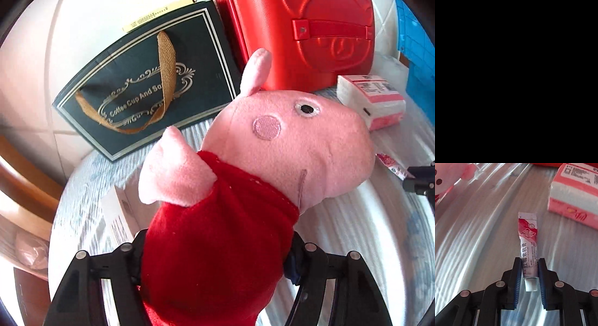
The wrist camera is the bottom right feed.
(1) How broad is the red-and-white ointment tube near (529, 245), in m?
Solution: 0.018 metres.
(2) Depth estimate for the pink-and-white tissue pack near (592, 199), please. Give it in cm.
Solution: 13.3 centimetres.
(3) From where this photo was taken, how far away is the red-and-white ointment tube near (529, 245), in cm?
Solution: 13.4 centimetres.
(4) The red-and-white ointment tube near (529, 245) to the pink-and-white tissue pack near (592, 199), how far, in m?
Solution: 0.097 metres.
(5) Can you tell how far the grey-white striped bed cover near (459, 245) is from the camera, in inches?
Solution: 6.2 inches.
